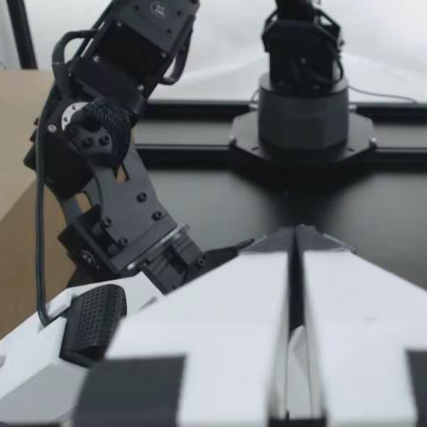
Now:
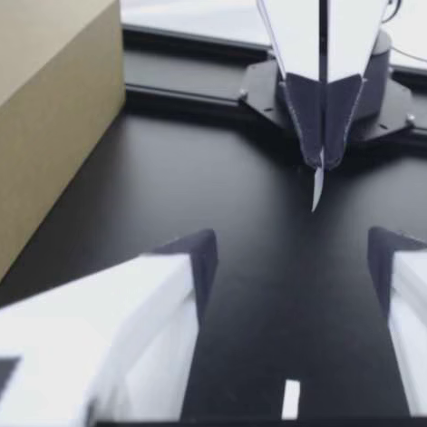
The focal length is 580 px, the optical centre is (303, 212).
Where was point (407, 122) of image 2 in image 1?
[370, 144]
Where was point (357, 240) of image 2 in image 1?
[340, 238]
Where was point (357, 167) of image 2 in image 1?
[334, 185]
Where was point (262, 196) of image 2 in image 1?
[258, 215]
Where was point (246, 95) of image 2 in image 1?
[235, 140]
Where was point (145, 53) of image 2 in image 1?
[146, 120]
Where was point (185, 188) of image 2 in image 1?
[195, 217]
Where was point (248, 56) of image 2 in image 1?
[233, 111]
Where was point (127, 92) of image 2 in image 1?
[136, 150]
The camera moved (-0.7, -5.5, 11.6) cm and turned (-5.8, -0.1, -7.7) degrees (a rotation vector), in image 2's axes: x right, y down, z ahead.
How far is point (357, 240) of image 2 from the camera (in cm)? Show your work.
Same point in image 1: (340, 238)
Lens distortion: small
Without the rotation = (340, 238) rotated by (5.8, 0.1, 7.7) degrees = (341, 184)
Shift in y = 184 − 240 = -56 px
Pixels from centre = 184 − 212 = -28 px
Depth = (focal length × move down − pixels from centre × move ahead) / shift = (580 × (-5.5) − (-28) × 11.6) / (-56) = (-3190 − (-324.8)) / (-56) = -2865.2 / (-56) = 51.2 cm
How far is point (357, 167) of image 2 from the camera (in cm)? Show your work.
Same point in image 1: (334, 185)
Lens distortion: small
Without the rotation = (334, 185) rotated by (5.8, 0.1, 7.7) degrees = (343, 130)
Shift in y = 130 − 167 = -37 px
Pixels from centre = 130 − 212 = -82 px
Depth = (focal length × move down − pixels from centre × move ahead) / shift = (580 × (-5.5) − (-82) × 11.6) / (-37) = (-3190 − (-951.2)) / (-37) = -2238.8 / (-37) = 60.5 cm
